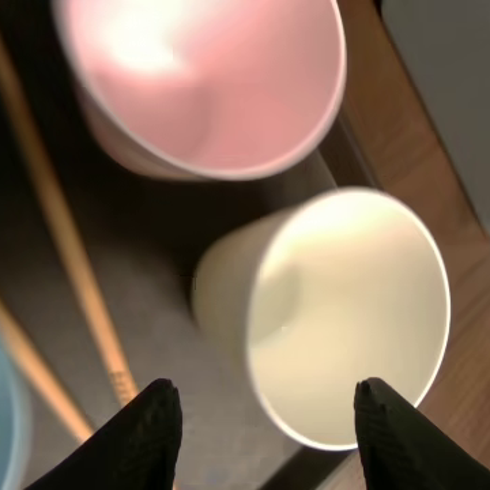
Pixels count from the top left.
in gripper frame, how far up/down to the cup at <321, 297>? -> Down: 1.5 inches
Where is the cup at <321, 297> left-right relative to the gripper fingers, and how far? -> Right: 1.1 inches
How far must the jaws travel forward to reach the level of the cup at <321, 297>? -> Approximately 4.0 inches
